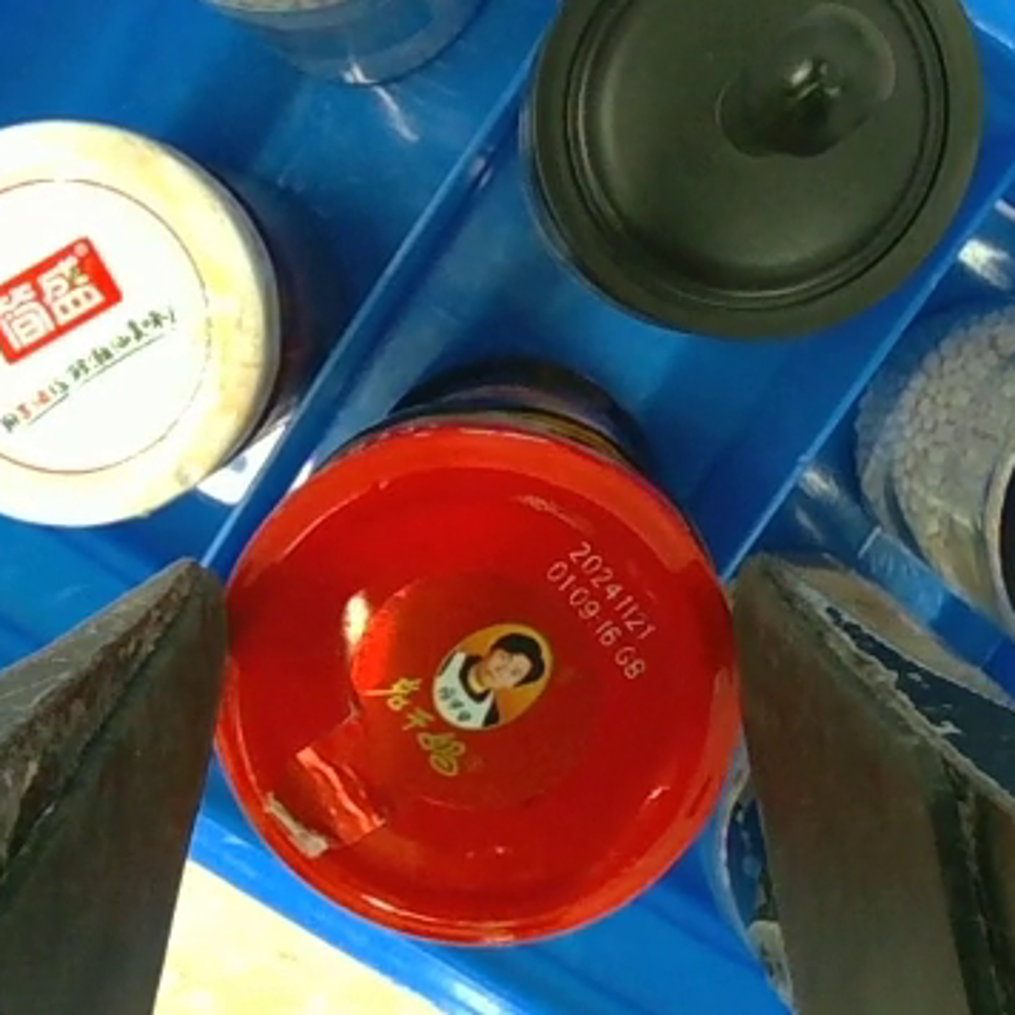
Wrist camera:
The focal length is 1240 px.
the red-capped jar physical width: 62 mm
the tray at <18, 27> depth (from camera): 217 mm
